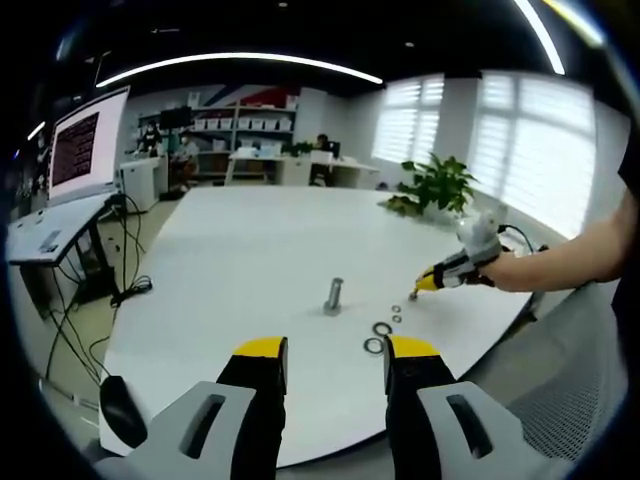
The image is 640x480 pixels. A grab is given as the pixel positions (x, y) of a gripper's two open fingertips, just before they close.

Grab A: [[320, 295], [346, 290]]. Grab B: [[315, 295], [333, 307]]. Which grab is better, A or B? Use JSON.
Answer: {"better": "A", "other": "misses"}

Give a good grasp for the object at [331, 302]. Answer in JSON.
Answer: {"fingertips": [[323, 291], [346, 297]]}

